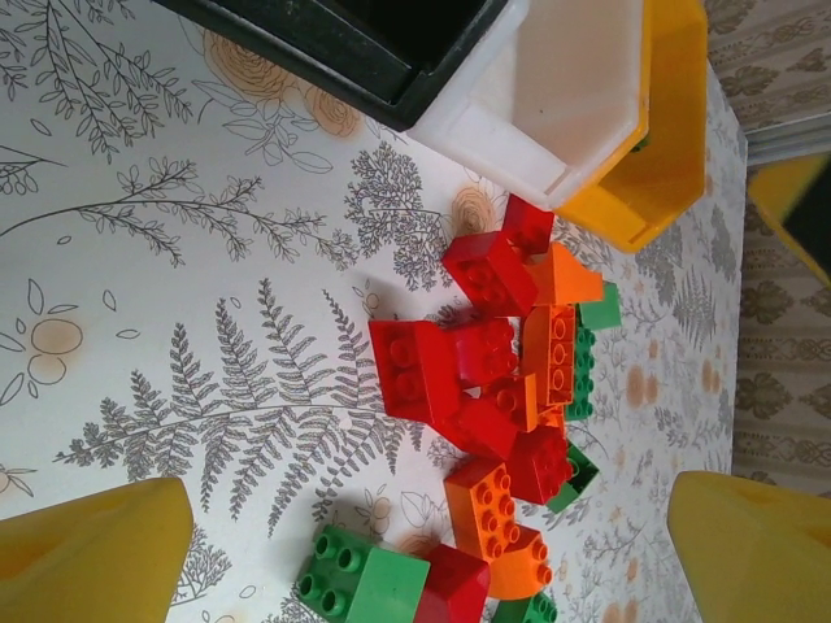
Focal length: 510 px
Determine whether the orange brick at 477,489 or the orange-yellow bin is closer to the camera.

orange brick

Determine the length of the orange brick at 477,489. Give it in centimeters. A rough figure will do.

5

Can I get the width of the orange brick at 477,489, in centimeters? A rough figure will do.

3

